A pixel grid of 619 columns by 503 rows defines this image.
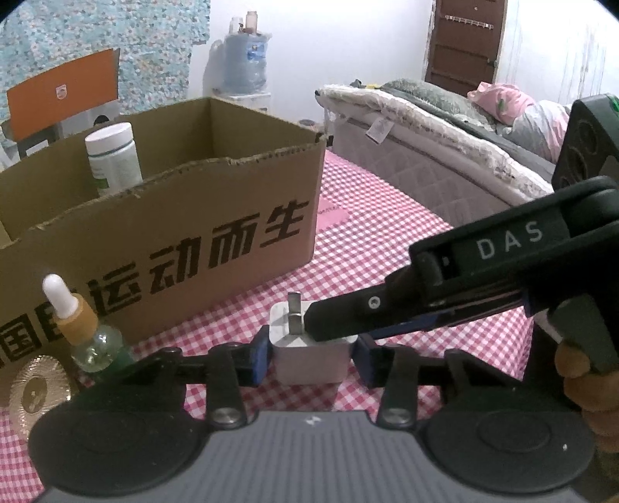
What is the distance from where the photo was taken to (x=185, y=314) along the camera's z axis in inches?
7.41

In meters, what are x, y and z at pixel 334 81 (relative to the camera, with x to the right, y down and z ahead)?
(0.165, -1.435, 1.957)

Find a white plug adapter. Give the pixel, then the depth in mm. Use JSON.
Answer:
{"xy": [310, 356], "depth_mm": 132}

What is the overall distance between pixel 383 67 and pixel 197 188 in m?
2.717

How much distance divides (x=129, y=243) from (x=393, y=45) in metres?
2.856

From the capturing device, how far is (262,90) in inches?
59.41

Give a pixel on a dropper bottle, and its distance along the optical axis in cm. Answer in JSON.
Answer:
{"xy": [83, 321], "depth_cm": 10.0}

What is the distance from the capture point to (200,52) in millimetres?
1302

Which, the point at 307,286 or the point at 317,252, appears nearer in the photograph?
the point at 307,286

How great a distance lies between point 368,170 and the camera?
0.722 m

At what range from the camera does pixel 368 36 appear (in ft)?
5.998

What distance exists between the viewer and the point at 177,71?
1.283 meters

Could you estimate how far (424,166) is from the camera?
1.893ft

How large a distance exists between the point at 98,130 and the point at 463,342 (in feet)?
1.326

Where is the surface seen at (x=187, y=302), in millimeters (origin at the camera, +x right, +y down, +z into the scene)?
(-85, 26, 182)

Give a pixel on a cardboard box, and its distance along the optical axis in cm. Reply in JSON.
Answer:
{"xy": [163, 232], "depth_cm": 14.0}

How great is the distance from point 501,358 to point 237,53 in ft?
5.853

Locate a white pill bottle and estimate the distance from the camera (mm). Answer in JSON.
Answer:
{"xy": [112, 154], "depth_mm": 210}

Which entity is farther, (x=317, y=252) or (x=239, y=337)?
(x=317, y=252)

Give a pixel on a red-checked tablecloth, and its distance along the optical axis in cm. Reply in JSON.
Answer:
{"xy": [387, 240], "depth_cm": 28.0}

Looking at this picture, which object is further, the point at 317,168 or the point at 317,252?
the point at 317,252

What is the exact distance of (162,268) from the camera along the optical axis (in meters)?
0.153
